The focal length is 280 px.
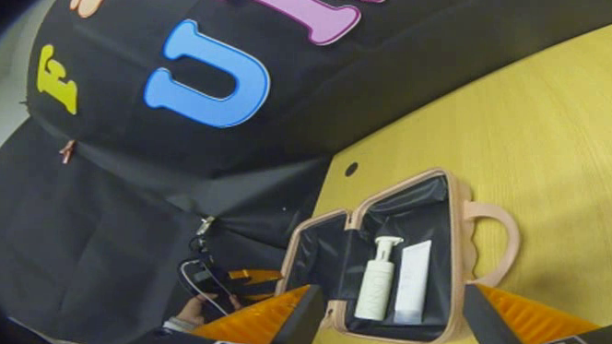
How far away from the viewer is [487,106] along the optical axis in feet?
1.525

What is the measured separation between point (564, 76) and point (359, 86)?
0.455 meters

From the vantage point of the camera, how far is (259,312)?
0.117 meters

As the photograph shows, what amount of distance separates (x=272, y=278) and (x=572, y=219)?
65.0 centimetres

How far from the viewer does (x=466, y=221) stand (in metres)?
0.341

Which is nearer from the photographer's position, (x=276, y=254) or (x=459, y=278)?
(x=459, y=278)

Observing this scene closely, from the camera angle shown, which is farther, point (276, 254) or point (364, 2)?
point (276, 254)

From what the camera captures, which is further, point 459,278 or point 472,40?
point 472,40

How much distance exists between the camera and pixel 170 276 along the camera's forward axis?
0.833 metres

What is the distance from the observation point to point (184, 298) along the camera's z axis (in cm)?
86.4

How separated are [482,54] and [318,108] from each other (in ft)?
1.382

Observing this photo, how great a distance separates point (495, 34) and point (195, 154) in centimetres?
93.1

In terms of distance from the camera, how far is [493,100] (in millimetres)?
455

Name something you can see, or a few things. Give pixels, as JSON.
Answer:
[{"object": "tabletop", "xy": [349, 170]}]

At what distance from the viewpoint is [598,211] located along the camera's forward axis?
187 mm

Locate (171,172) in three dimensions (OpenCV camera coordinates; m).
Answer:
(-0.515, -0.012, 0.944)

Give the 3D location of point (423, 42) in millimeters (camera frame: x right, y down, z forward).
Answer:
(211, -305, 468)

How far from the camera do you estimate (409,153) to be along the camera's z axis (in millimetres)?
610
